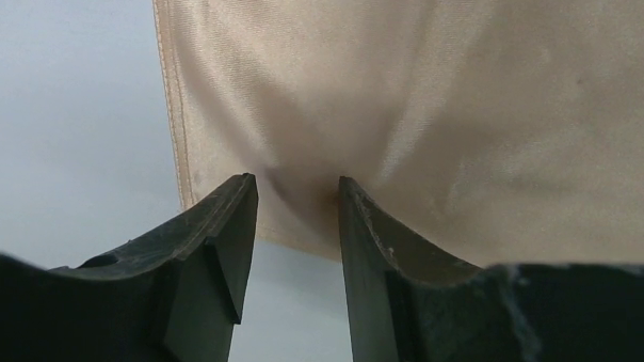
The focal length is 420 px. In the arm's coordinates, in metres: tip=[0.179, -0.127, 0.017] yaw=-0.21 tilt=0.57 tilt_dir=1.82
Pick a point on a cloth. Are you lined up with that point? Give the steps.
Cloth: at (424, 38)
Spot straight below the gripper: (300, 174)
Error right in the image: about 0.040 m
Error up in the image: about 0.052 m
Image right, in the arm's axes = (cos(yaw), sin(yaw)) = (cos(-0.21), sin(-0.21)) = (0.978, -0.208)
Image up, in the arm's axes = (-sin(yaw), cos(yaw)) = (0.208, 0.978)
Move = error right * image right + error up * image up = 0.040 * (0.978, -0.208) + 0.052 * (0.208, 0.978) = (0.050, 0.043) m
New position = tip + move = (0.179, -0.127) + (0.050, 0.043) = (0.229, -0.084) m
Distance to move = sqrt(0.050^2 + 0.043^2) = 0.066 m
Lined up (within 0.02 m)? 0.066 >= 0.02, so no
